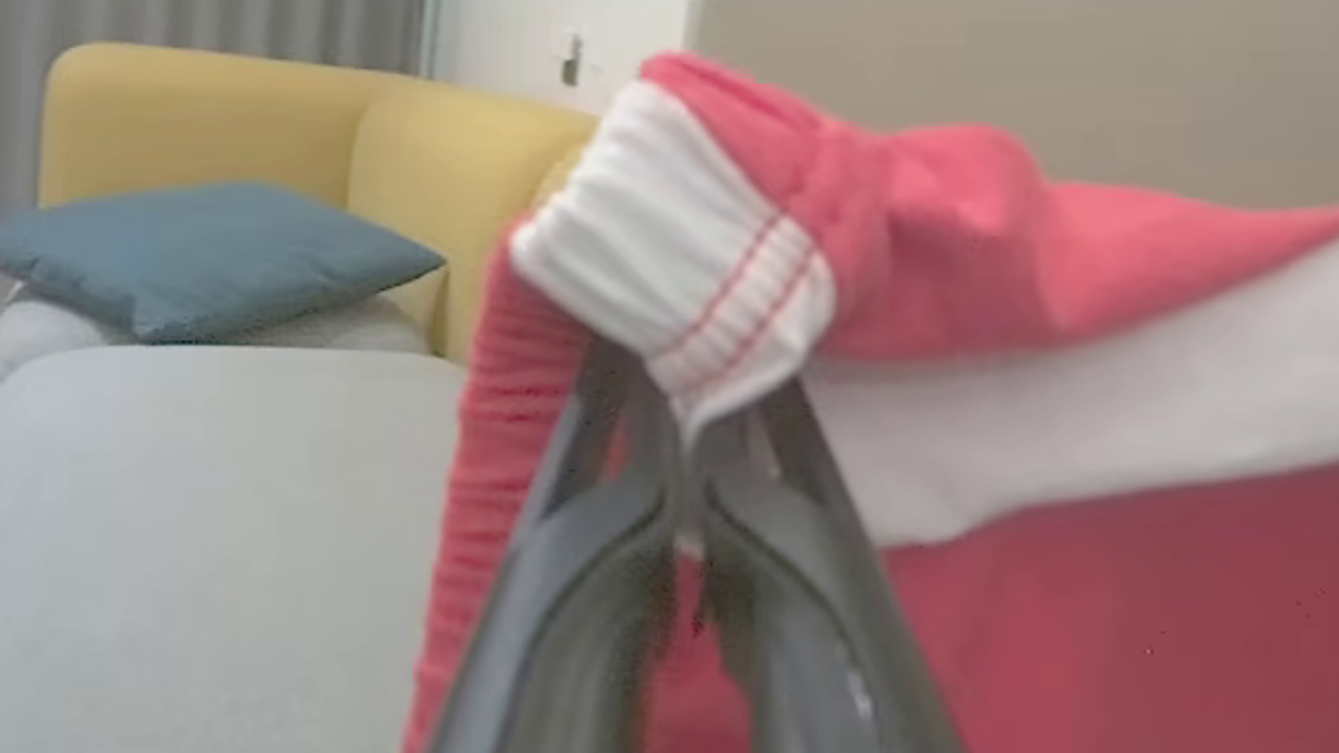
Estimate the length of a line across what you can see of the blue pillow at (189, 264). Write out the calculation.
Actual size ≈ 51.3 cm
Endpoints: (23, 280), (414, 243)
Size in the image = √((414 − 23)² + (280 − 243)²) = 393 px
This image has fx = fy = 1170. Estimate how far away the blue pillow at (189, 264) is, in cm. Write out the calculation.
Depth = focal length × actual size / size in the image = 1170 × 51.3 / 393 = 152.7 cm
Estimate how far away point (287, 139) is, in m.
2.594
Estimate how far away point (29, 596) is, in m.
0.762
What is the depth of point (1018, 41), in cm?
118.3
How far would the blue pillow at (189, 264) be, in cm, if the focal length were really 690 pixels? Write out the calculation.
Depth = focal length × actual size / size in the image = 690 × 51.3 / 393 = 90.1 cm
